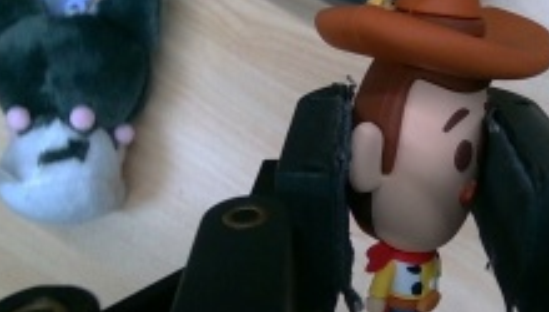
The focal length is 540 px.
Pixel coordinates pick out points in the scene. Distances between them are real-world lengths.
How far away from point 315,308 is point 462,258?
0.212m

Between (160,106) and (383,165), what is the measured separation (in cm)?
22.7

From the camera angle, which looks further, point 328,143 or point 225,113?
point 225,113

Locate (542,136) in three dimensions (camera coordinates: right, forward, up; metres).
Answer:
(0.042, 0.079, 0.003)

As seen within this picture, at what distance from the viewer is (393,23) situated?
79mm

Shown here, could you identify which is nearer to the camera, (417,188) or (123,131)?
(417,188)

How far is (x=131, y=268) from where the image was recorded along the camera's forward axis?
0.309 meters

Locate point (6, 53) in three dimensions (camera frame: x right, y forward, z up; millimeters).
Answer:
(-119, 266, 47)

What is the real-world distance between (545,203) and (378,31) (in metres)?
0.035

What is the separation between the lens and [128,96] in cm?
27.4

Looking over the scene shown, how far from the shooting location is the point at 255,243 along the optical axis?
0.070 m

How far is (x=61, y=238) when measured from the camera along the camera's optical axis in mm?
316

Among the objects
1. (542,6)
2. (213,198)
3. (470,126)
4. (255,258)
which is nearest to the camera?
(255,258)

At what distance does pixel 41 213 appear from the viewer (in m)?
0.265

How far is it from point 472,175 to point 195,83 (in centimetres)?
22.2

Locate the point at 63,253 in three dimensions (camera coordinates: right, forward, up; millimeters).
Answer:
(-110, 316, -51)

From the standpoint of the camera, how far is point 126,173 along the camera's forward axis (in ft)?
1.005

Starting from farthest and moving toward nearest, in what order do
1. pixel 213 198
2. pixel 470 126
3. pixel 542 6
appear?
pixel 213 198 > pixel 542 6 > pixel 470 126

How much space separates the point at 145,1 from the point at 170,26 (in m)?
0.030

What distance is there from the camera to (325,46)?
11.00 inches

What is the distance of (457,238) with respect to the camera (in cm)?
27.1

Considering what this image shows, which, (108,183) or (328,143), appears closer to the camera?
(328,143)

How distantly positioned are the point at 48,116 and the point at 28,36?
38 millimetres
